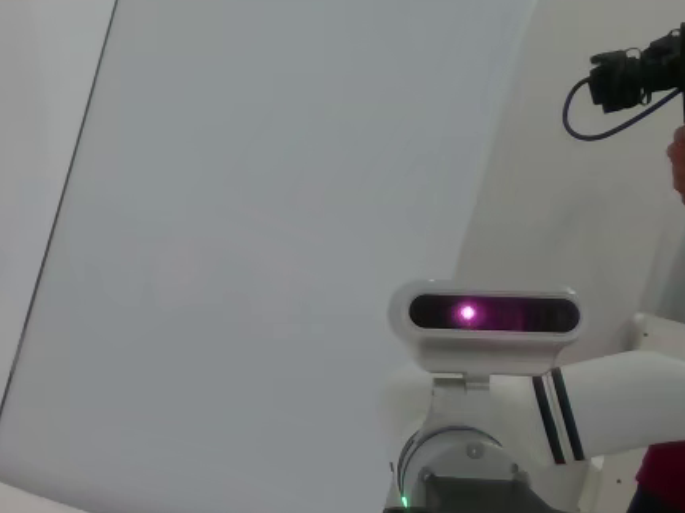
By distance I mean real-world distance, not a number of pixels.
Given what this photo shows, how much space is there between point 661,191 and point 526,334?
1.604 m

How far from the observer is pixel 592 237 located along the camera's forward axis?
2029 millimetres

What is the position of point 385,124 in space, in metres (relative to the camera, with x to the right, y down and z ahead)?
(0.042, -0.129, 0.949)

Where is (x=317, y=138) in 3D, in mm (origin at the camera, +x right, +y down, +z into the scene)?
(-25, -115, 950)

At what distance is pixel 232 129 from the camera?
3.125 ft

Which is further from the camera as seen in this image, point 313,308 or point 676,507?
point 676,507

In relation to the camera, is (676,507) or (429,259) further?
(676,507)

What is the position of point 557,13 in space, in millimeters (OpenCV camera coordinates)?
(444, -504, 2051)

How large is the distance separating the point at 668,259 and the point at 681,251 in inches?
1.88

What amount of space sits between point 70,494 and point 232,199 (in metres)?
0.334

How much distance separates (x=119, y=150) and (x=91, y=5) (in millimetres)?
137

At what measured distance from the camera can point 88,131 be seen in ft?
3.138

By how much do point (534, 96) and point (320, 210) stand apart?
1.209 meters

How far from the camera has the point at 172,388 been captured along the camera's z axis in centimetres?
94.6

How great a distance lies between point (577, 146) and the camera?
6.679 feet

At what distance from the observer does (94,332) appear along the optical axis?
952 millimetres

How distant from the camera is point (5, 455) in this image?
953mm

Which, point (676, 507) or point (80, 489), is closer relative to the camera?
point (80, 489)

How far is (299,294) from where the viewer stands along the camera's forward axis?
94.4cm

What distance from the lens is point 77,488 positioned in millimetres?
949

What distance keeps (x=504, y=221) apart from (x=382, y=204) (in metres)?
1.128
